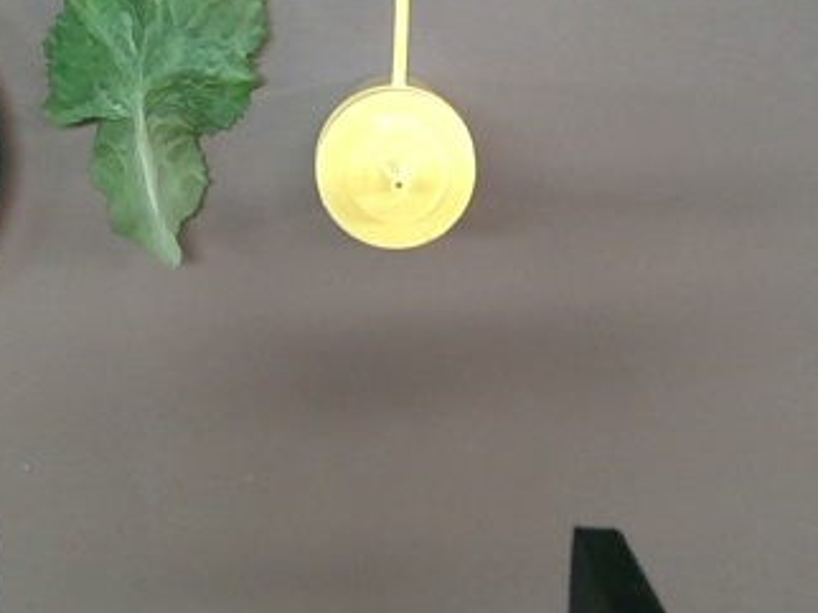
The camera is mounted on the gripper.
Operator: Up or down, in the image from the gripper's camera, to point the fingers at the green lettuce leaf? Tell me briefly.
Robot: Up, in the image.
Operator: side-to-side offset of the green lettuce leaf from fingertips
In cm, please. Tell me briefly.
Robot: About 9 centimetres to the left, I think.
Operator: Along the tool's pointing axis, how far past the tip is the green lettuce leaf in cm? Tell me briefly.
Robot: Looks like 37 centimetres.
